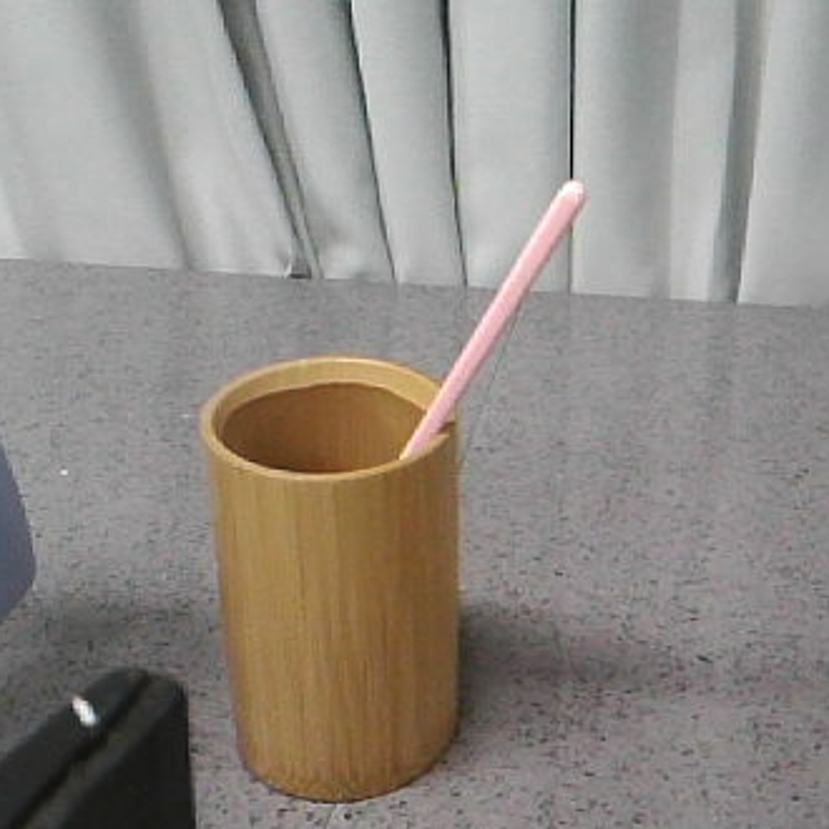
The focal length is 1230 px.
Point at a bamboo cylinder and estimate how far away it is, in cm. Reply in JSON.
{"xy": [335, 528], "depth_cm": 36.8}
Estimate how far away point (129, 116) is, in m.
0.811
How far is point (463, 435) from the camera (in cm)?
65.1
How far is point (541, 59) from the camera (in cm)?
74.1
